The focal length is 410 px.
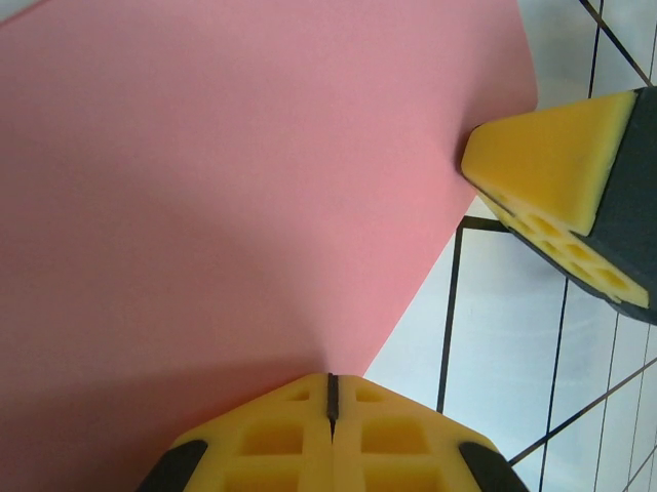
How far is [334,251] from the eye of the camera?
94mm

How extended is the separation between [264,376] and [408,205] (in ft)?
0.189

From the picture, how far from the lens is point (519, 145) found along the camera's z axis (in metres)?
0.107

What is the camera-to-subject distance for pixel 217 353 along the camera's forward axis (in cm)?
7.8

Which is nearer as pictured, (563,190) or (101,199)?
(101,199)

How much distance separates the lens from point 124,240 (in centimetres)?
6.5

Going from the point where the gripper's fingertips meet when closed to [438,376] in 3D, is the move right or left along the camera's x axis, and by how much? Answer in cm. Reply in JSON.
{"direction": "right", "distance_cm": 3.4}

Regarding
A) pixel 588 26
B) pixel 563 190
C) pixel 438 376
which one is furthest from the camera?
pixel 588 26

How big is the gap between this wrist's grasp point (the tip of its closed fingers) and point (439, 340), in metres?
0.048

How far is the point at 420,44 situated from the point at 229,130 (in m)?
0.062

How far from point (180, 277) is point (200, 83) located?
3.4 centimetres

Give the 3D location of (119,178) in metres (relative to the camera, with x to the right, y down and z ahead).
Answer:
(-0.032, -0.011, 0.063)

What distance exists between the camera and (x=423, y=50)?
0.351 feet

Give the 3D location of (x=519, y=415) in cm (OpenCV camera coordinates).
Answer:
(8.4, 7.3, 17.4)

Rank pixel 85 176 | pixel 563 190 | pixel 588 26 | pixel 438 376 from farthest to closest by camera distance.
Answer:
pixel 588 26, pixel 438 376, pixel 563 190, pixel 85 176

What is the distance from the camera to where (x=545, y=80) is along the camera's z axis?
15.6cm

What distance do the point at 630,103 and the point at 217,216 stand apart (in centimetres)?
9.6

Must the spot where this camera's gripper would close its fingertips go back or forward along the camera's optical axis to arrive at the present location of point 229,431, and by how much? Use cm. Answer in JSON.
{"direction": "back", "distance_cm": 2.6}

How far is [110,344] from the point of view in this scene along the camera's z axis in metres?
0.065

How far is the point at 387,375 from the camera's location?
112 mm

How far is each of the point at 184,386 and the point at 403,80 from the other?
0.087 metres

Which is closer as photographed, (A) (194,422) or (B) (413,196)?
(A) (194,422)

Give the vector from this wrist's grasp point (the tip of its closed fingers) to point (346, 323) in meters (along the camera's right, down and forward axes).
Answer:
(0.003, -0.016, 0.005)

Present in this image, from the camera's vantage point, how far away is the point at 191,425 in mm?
76

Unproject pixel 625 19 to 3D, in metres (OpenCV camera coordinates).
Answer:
(0.156, -0.119, 0.210)

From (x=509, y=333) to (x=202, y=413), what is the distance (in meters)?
0.126

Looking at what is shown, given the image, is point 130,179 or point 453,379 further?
point 453,379
